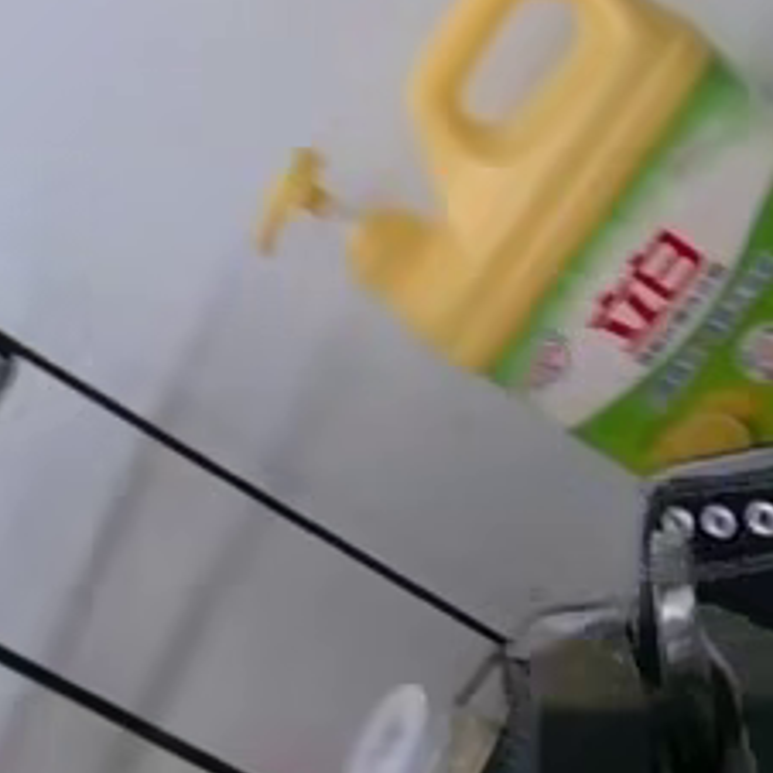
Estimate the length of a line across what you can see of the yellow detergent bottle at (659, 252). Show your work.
True size ≈ 13.4 cm
Endpoints: (544, 408), (771, 104)
Size in pixels = sqrt((771 - 544)^2 + (408 - 104)^2) = 379 px
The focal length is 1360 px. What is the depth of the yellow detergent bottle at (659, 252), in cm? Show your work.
Depth = focal length * true size / size in pixels = 1360 * 13.4 / 379 = 48.1 cm
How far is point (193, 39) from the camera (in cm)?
53.6
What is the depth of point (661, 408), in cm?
50.1
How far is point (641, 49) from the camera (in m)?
0.45
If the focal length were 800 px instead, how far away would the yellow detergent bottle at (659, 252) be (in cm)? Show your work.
Depth = focal length * true size / size in pixels = 800 * 13.4 / 379 = 28.3 cm
